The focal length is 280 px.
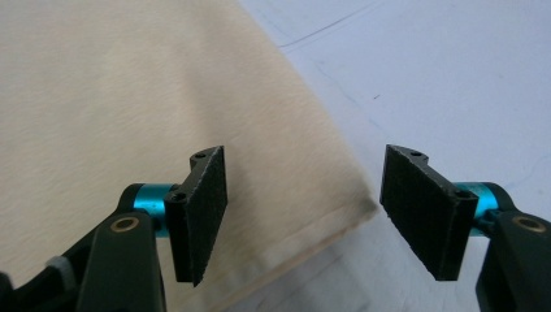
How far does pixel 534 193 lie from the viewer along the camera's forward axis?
0.416ft

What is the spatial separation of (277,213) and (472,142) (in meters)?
0.11

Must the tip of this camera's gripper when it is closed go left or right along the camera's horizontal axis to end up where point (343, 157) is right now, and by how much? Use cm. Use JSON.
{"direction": "right", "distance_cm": 2.0}

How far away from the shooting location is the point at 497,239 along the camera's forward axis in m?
0.06

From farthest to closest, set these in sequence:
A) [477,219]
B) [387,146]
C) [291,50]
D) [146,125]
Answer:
[291,50]
[146,125]
[387,146]
[477,219]

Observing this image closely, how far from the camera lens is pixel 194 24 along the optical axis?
0.593 feet

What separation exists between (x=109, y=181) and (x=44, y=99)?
0.231 feet

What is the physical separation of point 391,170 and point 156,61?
14.5 cm

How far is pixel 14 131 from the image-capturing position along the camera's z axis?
14.7cm

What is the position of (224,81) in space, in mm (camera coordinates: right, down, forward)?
(-28, -41, 155)

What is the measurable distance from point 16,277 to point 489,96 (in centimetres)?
23.4

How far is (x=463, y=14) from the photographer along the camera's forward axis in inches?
7.15

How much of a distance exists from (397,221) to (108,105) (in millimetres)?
152

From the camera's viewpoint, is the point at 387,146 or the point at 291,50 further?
the point at 291,50

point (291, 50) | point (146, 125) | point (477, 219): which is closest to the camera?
point (477, 219)

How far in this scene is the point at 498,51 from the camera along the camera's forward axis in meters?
0.17

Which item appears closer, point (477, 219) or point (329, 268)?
point (477, 219)

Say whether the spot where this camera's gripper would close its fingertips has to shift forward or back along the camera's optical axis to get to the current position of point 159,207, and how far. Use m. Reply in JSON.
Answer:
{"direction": "back", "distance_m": 0.038}

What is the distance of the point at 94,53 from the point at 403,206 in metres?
0.19

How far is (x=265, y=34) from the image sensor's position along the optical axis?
17.4 cm

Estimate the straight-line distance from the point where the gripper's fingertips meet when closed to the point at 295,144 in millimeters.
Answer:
16

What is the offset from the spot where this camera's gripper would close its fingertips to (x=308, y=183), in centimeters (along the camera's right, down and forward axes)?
(0.4, 0.4, -0.3)

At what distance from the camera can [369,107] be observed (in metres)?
0.15

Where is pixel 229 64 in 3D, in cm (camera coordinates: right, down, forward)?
(-2.6, -5.2, 16.2)

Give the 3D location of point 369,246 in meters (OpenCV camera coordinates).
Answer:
(0.039, 0.038, 0.117)

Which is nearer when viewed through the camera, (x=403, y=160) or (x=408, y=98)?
(x=403, y=160)

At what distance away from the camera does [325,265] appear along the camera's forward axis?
4.50 inches
